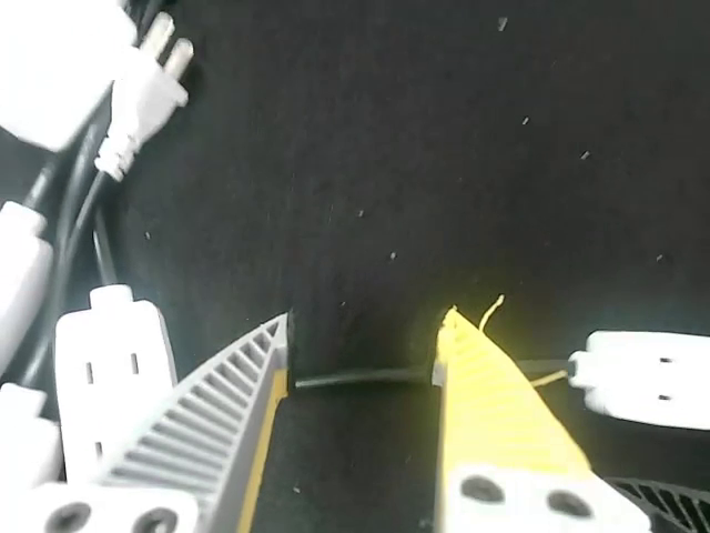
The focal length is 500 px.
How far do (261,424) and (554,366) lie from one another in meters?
0.118

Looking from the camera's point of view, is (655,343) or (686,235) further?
(686,235)

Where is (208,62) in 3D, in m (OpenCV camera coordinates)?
(-0.049, -0.071, 0.182)

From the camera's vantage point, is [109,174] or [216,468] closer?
[216,468]

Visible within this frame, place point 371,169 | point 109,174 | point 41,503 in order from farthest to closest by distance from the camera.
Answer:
point 371,169
point 109,174
point 41,503

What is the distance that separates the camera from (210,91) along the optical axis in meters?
0.180

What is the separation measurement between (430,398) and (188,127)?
0.124 m

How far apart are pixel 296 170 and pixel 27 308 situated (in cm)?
9.4

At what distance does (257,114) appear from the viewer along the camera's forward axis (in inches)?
7.12

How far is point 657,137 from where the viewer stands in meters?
0.199

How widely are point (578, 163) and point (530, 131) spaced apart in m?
0.022

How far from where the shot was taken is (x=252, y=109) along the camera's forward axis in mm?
181

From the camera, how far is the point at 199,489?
0.237 feet

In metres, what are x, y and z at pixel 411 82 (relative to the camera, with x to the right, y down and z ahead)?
(0.026, -0.067, 0.191)

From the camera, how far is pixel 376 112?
0.612 ft

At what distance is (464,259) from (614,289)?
0.185ft

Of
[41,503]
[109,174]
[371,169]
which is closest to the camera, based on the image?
[41,503]

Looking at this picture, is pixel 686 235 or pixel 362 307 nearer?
pixel 362 307

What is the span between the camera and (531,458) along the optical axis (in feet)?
0.274

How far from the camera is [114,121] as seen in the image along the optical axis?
15.9 cm

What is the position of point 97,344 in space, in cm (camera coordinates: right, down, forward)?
(-6.9, 2.4, 14.2)

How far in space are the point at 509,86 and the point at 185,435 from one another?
0.174 metres

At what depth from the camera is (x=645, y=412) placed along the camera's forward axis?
0.160 meters
